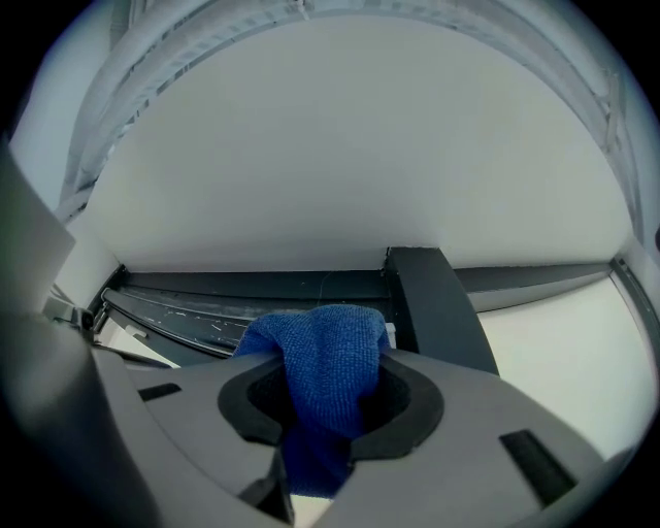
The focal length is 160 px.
Figure out whether the spot at pixel 385,156 or the cloth seen at 322,351 is nearer the camera.
cloth seen at 322,351
how far is the spot at pixel 385,156 from the cloth seen at 322,351 in real life
(Unit: centimeters) Just the number.
15.9
Which is nearer to us in this shot, the spot at pixel 347,348 or the spot at pixel 335,130?
spot at pixel 347,348
Camera distance of the spot at pixel 367,349, in centimeters? Just the number.
7.3
